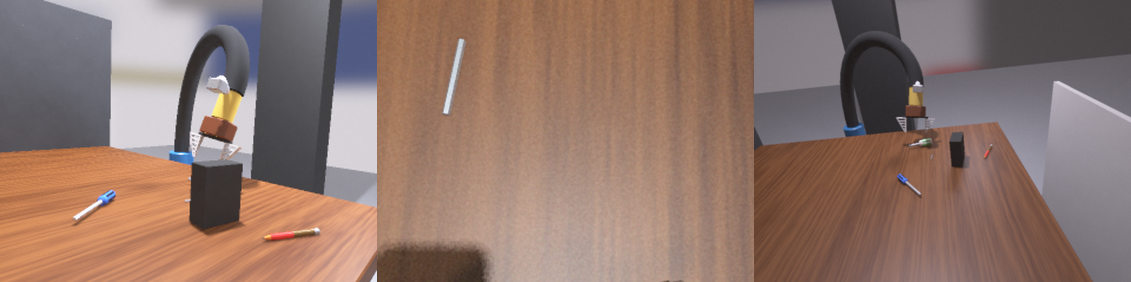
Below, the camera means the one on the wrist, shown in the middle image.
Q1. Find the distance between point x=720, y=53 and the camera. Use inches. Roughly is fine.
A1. roughly 9 in

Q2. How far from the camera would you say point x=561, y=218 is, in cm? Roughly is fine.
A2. roughly 20 cm

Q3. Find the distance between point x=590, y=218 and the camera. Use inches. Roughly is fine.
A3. roughly 8 in

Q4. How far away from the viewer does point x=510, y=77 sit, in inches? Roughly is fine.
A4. roughly 9 in

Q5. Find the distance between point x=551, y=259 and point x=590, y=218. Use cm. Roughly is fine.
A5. roughly 2 cm

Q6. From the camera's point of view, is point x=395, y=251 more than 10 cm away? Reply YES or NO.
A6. YES

